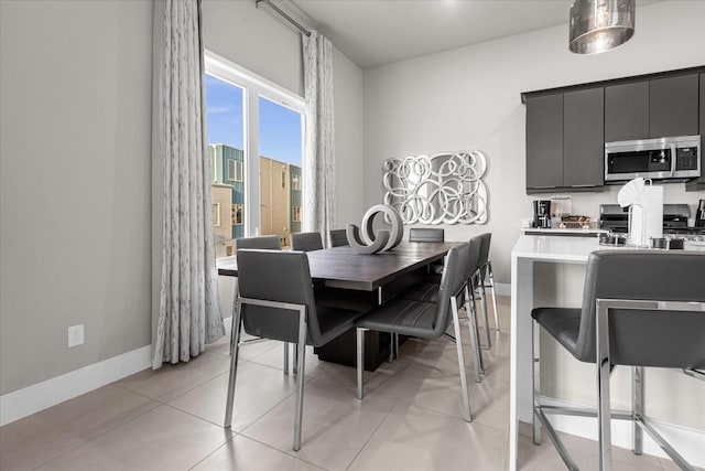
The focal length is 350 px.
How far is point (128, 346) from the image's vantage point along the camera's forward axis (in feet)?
7.68

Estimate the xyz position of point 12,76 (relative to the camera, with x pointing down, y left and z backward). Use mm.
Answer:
(-821, 1759, -1800)

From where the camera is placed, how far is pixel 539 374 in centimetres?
164

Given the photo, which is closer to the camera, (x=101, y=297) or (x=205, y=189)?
(x=101, y=297)

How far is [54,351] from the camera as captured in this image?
1.97 meters

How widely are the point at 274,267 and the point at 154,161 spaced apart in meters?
1.52

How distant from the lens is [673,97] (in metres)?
3.44

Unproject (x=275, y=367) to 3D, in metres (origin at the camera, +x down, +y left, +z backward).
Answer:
(0.92, 0.53, -2.41)

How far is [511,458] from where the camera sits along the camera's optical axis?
4.60 feet

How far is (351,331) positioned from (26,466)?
168 centimetres

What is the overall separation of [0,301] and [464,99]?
495 cm

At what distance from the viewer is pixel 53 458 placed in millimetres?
1524

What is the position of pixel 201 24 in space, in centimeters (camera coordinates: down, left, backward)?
(-163, 118, -270)

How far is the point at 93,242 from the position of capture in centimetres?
215

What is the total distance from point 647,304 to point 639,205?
69cm

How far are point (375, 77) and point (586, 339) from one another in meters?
5.13

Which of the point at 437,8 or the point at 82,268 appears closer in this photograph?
the point at 82,268

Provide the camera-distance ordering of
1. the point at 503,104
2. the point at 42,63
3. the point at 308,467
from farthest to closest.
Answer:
the point at 503,104 → the point at 42,63 → the point at 308,467

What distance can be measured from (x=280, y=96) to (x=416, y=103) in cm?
215

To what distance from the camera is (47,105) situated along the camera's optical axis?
193 cm

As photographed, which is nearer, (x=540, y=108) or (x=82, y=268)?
(x=82, y=268)

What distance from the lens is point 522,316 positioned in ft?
5.31

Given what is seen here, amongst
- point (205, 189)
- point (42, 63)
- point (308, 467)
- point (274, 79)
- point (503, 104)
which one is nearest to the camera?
point (308, 467)
